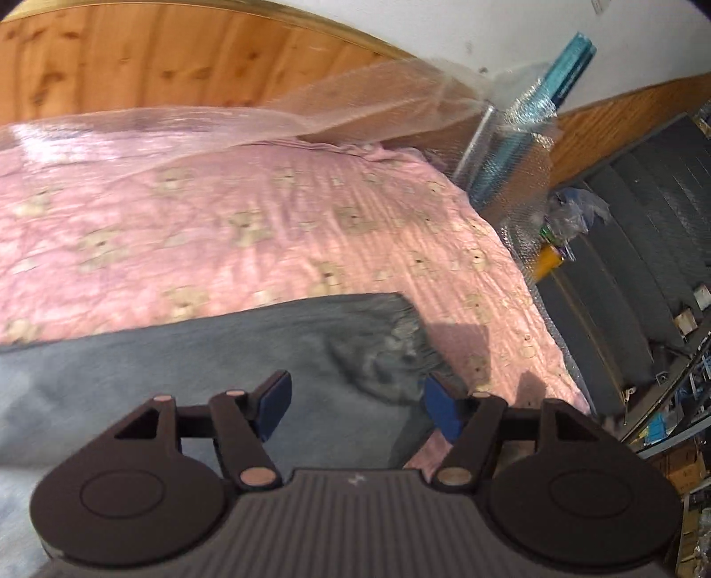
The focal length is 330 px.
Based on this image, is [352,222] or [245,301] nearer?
[245,301]

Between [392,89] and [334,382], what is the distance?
1.431 ft

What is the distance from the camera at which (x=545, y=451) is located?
0.201ft

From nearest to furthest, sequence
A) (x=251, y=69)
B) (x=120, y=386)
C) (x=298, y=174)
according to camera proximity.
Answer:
(x=120, y=386) → (x=251, y=69) → (x=298, y=174)

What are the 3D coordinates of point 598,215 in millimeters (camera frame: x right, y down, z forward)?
(1268, -457, 1357)

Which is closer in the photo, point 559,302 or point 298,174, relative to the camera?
point 298,174

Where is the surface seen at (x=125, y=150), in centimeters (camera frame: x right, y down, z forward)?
(-29.9, -19.6, 31.5)

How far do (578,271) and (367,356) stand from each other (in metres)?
1.60

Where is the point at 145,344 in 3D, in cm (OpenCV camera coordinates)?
(-17.5, 3.5, 23.2)

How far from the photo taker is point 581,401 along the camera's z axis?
0.53 meters

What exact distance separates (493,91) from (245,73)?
1.835 ft

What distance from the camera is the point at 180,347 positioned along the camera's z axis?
0.25m

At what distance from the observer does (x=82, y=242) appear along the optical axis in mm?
252

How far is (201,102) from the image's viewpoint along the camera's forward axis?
1.199 ft

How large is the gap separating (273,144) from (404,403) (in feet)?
1.47

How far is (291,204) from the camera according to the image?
17.22 inches

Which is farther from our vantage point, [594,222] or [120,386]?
[594,222]

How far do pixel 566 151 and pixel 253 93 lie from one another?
1.27 meters

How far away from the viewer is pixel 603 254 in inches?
54.38

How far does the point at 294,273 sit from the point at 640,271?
5.686ft

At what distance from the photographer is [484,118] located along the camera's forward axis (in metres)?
0.64

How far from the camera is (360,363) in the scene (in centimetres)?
33.2

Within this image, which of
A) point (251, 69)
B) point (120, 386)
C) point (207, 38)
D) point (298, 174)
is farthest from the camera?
point (298, 174)
